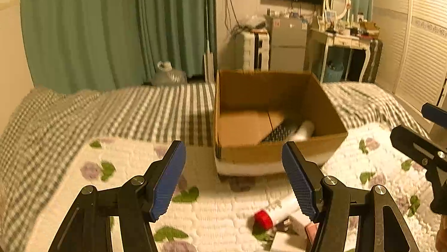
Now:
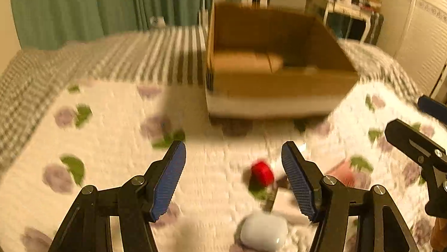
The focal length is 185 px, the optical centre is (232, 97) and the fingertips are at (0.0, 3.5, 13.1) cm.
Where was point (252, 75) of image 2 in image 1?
[253, 148]
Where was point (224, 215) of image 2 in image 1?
out of view
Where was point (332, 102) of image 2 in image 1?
[325, 156]
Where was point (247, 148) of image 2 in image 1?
[251, 200]
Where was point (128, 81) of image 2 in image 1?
[145, 141]
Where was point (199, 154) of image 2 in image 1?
[211, 206]
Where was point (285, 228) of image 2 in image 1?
out of view
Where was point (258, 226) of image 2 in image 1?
out of view
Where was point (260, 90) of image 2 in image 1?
[259, 158]
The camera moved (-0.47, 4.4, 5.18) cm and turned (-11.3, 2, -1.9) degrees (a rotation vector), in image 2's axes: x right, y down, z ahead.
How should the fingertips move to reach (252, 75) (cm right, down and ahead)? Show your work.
Same point in image 1: (253, 148)
Lens distortion: small
Without the rotation = (253, 148) rotated by (11.3, -2, 1.9) degrees = (245, 111)
Shift in y = 111 - 75 = 36 px
Pixels from centre = 111 - 97 = 14 px
Depth = (focal length × move down - pixels from centre × move ahead) / shift = (185 × 4.4 - 14 × 5.18) / 36 = (814 - 72.52) / 36 = 741.48 / 36 = 20.6 cm
Right of the camera = (x - centre x) × depth / focal length = (252 - 232) × 20.6 / 185 = 2.2 cm
Down from the camera = (y - centre y) × depth / focal length = (75 - 97) × 20.6 / 185 = -2.4 cm
Offset = (right, down, depth) - fingertips = (2.2, -2.4, 20.6) - (0.0, 3.5, 13.1) = (2.2, -5.9, 7.5) cm
If I closed now, would that point be between the fingertips? no
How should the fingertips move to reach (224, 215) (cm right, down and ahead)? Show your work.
Same point in image 1: out of view, so can't triangulate
Estimated depth ≈ 18.2 cm
Right of the camera ≈ -0.9 cm
Down from the camera ≈ 13.6 cm
Offset = (right, down, depth) - fingertips = (-0.9, 13.6, 18.2) - (0.0, 3.5, 13.1) = (-0.9, 10.1, 5.1) cm
If I closed now, would that point be between the fingertips? no
